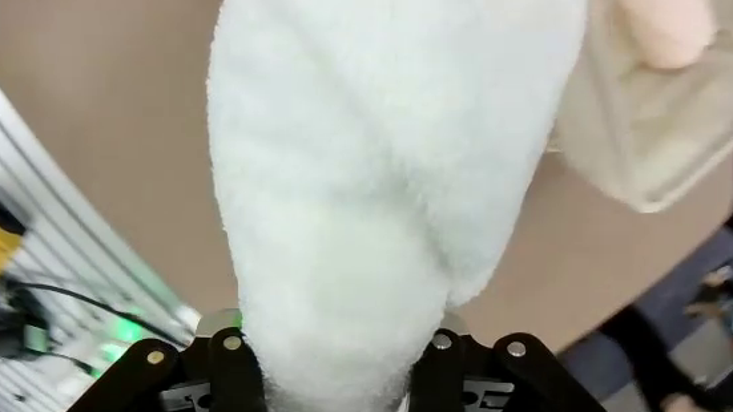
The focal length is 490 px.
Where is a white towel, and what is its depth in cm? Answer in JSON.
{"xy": [401, 27], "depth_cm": 7.6}
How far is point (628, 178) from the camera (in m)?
0.267
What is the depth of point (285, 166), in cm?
9.0
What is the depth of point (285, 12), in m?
0.081
